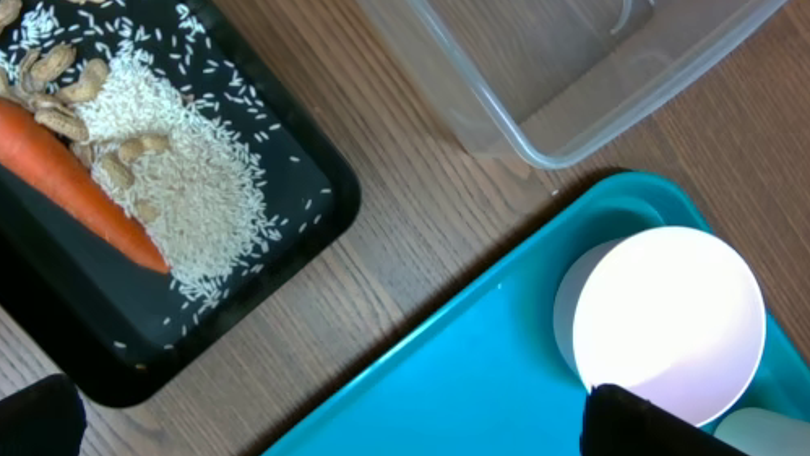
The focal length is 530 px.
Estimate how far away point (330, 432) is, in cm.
32.9
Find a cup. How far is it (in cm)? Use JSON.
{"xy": [659, 307], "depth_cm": 33.2}
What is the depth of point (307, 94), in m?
0.321
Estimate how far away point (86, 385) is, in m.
0.280
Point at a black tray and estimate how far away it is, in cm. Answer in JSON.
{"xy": [75, 292], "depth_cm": 31.0}
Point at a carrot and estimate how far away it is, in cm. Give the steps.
Pixel: (13, 138)
Edges: (56, 203), (87, 170)
Size in the image = √((87 − 56)² + (203 − 170)²) = 45 px
Real size ≈ 2.4 cm
Distance from the camera = focal length × real size / size in the image = 530 × 2.4 / 45 = 28.3 cm
